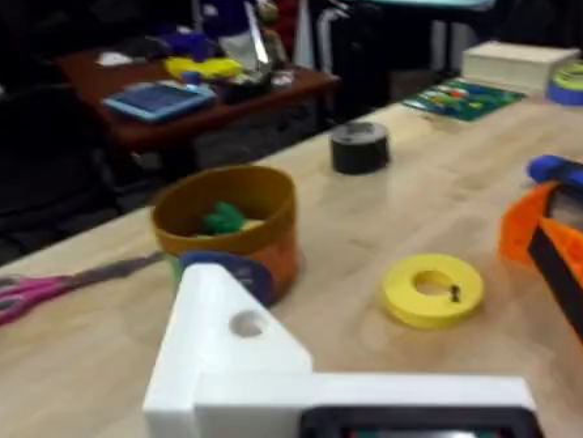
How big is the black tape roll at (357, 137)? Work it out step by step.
Physical span ≈ 8.0 cm
Edge pixels: (331, 150), (387, 145)
Span in pixels = √((387 - 331)² + (150 - 145)²) = 56 px
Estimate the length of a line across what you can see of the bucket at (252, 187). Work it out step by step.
Physical span ≈ 12.5 cm
Edge pixels: (156, 235), (296, 235)
Span in pixels = 296 - 156 = 140 px
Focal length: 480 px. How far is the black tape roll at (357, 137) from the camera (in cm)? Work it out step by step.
Depth = focal length · physical span / span in pixels = 480 · 8.0 / 56 = 68.6 cm
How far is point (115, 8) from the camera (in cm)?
326.7
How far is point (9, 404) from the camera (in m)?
0.39
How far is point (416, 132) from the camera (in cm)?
78.6
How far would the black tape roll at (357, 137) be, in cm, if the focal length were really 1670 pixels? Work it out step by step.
Depth = focal length · physical span / span in pixels = 1670 · 8.0 / 56 = 238.6 cm
